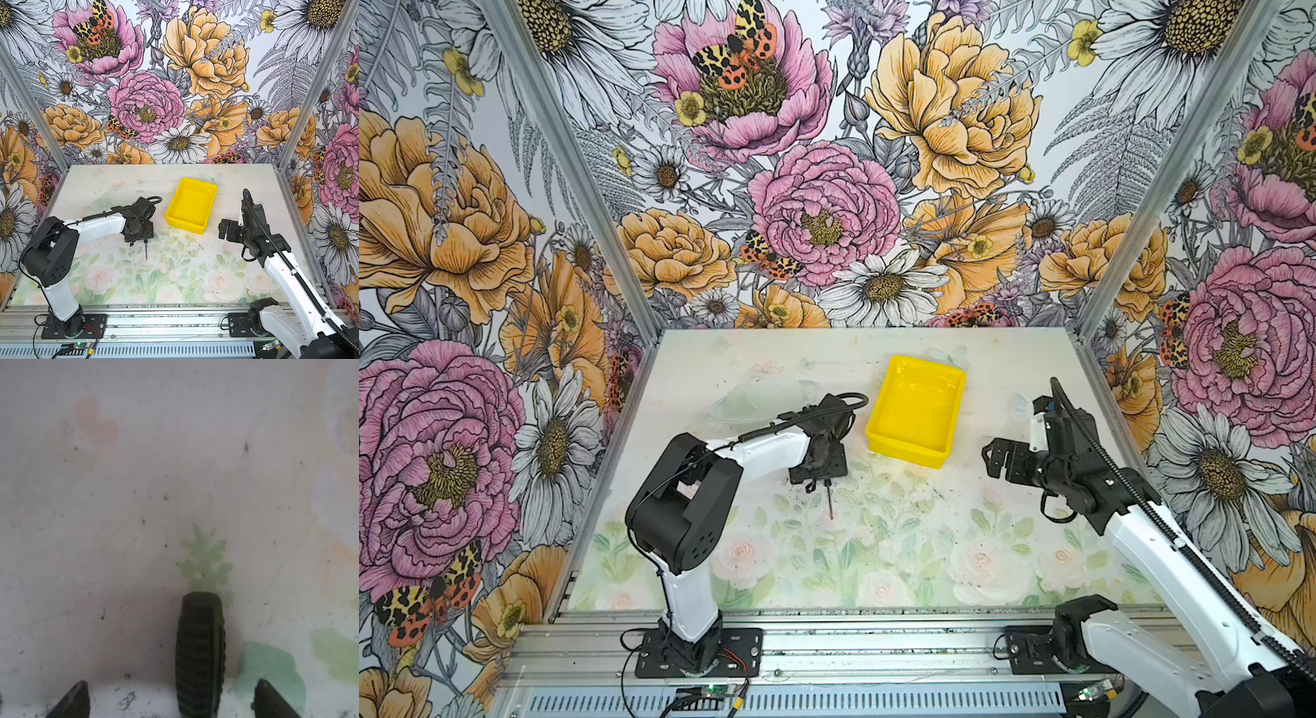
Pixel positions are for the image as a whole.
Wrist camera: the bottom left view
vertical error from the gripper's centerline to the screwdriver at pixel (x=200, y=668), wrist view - 0.019m up
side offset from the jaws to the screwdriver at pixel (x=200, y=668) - 0.010m right
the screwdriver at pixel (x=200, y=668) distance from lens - 0.084m
